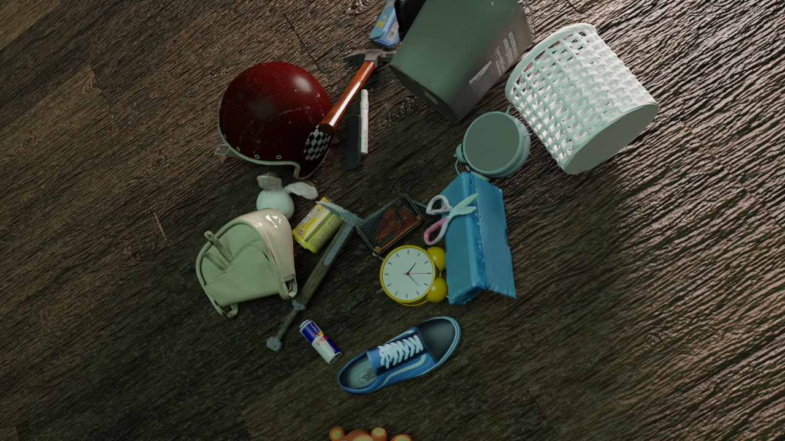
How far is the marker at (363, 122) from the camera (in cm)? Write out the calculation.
Edges: (364, 89), (364, 154)
Real span parallel to the image plane ≈ 13.9 cm
Span in pixels = 154 - 89 = 65 px
Focal length ≈ 560 px
Distance from the camera = focal length * real span / span in pixels = 560 * 13.9 / 65 = 119.8 cm
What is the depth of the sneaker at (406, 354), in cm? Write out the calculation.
Edges: (341, 387), (460, 326)
Real span parallel to the image plane ≈ 23.9 cm
Span in pixels = sqrt((460 - 341)^2 + (387 - 326)^2) = 134 px
Distance from the camera = focal length * real span / span in pixels = 560 * 23.9 / 134 = 99.9 cm
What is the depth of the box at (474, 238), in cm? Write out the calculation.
Edges: (466, 172), (480, 292)
Real span parallel to the image plane ≈ 22.1 cm
Span in pixels = sqrt((480 - 466)^2 + (292 - 172)^2) = 121 px
Distance from the camera = focal length * real span / span in pixels = 560 * 22.1 / 121 = 102.3 cm
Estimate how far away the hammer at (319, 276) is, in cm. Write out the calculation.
Edges: (351, 212), (267, 346)
Real span parallel to the image plane ≈ 31.2 cm
Span in pixels = sqrt((351 - 267)^2 + (346 - 212)^2) = 158 px
Distance from the camera = focal length * real span / span in pixels = 560 * 31.2 / 158 = 110.6 cm
